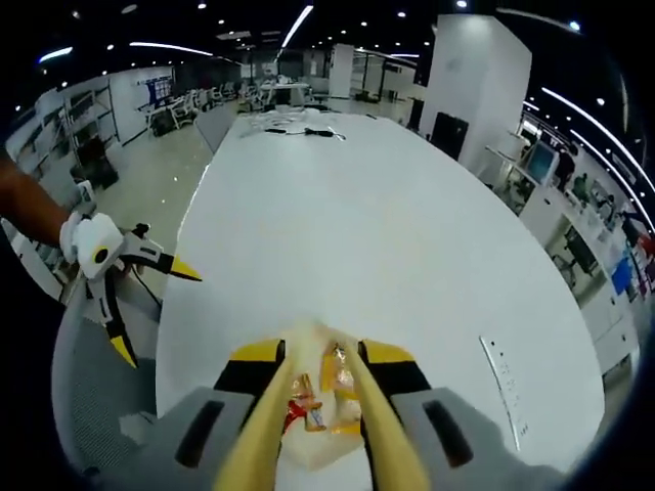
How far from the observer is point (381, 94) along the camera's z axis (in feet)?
15.682

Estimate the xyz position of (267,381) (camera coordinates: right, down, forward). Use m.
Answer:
(-0.022, 0.051, 0.069)

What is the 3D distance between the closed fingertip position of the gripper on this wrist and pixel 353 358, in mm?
37

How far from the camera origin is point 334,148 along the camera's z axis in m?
0.842

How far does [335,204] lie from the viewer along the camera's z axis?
0.555m

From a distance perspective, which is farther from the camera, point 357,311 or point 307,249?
point 307,249

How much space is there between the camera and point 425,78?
2199 mm

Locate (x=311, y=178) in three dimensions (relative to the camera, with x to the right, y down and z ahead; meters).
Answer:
(-0.040, -0.214, 0.643)

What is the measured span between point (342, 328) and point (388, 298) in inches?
4.14

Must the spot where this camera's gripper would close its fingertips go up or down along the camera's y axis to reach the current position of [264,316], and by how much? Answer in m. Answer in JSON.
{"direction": "down", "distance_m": 0.057}

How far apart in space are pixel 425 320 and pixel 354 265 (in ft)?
0.567

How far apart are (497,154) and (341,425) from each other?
2626 mm

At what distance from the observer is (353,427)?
200 millimetres

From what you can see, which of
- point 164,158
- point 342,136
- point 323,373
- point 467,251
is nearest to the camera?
point 323,373

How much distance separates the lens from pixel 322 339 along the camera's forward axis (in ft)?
0.992

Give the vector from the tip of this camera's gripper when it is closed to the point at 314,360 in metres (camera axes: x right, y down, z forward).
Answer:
(-0.025, 0.108, 0.155)

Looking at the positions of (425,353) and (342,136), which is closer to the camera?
(425,353)

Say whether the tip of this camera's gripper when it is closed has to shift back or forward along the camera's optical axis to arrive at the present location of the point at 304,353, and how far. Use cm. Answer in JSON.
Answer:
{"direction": "forward", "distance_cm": 16.1}

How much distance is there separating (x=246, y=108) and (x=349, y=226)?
5.594m

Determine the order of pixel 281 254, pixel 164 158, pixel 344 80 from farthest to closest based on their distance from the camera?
pixel 344 80 → pixel 164 158 → pixel 281 254

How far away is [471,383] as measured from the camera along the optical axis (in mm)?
250

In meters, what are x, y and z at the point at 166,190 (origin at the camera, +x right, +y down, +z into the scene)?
(-2.033, -0.732, 2.161)

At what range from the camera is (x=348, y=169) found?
70.5 centimetres

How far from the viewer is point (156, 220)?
1.780 meters

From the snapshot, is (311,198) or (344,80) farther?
(344,80)

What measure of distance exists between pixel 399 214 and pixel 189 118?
6206mm

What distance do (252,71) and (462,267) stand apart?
669.1cm
